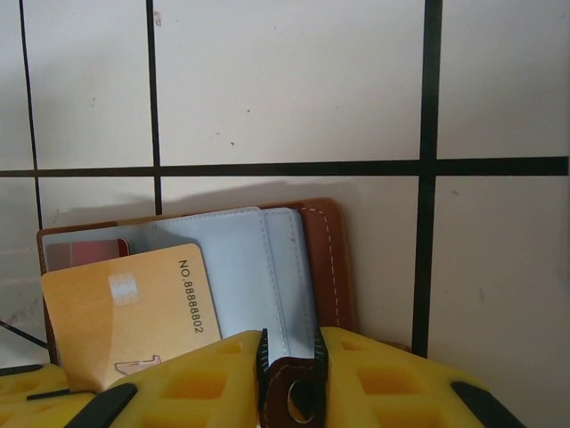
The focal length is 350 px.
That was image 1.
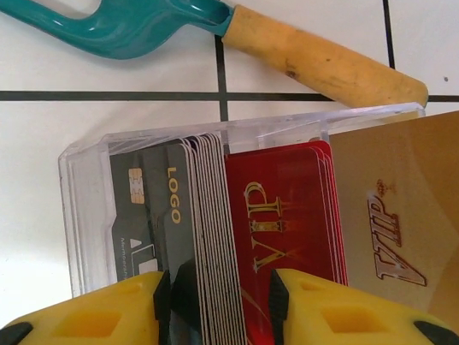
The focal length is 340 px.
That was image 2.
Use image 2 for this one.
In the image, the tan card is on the right.
